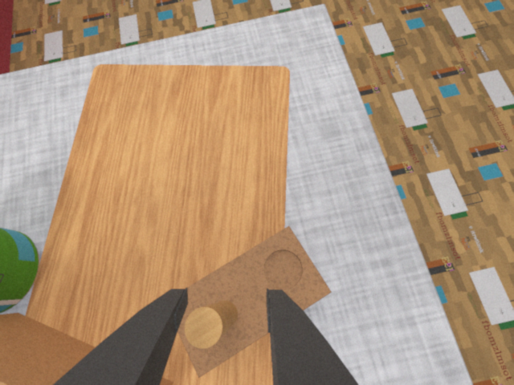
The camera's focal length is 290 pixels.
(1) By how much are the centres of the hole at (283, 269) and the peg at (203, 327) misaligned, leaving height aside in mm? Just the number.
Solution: 48
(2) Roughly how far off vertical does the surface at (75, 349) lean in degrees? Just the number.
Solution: 0
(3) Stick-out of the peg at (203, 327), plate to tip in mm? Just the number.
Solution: 58
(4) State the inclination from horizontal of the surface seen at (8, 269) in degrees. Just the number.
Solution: 90
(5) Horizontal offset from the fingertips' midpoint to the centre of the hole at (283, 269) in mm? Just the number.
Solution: 28
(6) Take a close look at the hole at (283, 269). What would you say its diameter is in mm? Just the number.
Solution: 25
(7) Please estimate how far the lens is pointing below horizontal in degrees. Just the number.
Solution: 72
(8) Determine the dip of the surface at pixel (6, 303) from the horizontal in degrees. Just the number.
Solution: 90
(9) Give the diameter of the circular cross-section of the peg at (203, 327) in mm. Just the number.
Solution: 17
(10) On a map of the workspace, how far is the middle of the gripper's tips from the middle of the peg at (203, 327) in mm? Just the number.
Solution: 20
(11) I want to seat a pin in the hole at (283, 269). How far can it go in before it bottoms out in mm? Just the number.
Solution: 4
